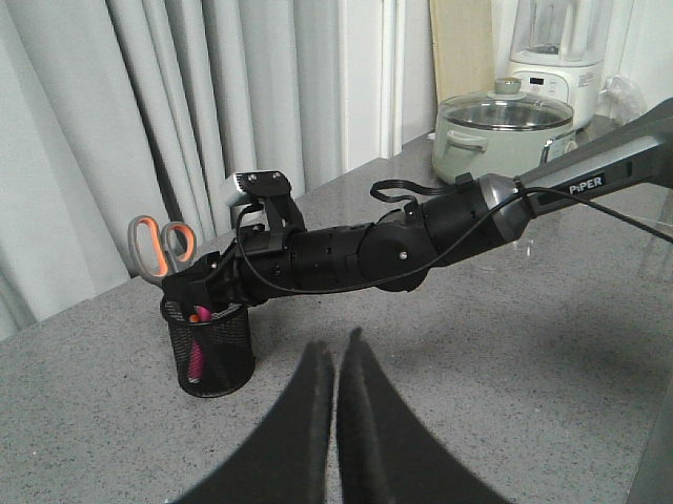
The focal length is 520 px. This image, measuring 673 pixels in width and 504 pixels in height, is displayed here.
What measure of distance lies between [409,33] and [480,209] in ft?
2.68

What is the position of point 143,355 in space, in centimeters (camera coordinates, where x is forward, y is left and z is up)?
(58.9, 21.9, -14.0)

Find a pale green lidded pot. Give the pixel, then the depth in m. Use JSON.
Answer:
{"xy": [505, 130], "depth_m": 0.853}

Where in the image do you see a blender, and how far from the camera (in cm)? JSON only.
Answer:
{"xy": [552, 54], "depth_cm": 119.1}

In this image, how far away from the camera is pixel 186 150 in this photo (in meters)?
0.77

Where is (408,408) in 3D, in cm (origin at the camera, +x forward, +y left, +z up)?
(8.6, -1.2, -2.9)

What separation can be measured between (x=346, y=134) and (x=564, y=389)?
0.66m

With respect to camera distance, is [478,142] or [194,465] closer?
[194,465]

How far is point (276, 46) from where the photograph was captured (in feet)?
2.78

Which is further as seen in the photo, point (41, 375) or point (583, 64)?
point (583, 64)

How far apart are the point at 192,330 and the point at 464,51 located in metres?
1.01

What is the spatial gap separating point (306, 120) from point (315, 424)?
90.7 centimetres

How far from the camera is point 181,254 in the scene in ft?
1.79

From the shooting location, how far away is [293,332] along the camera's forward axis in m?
0.62

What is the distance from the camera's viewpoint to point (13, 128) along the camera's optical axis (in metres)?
0.55

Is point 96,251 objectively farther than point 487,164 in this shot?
No

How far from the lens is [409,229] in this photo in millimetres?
400

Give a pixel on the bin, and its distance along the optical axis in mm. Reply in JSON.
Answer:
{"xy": [217, 352], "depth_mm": 503}

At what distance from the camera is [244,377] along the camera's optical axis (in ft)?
1.77

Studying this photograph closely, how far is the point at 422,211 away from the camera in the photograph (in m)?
0.41
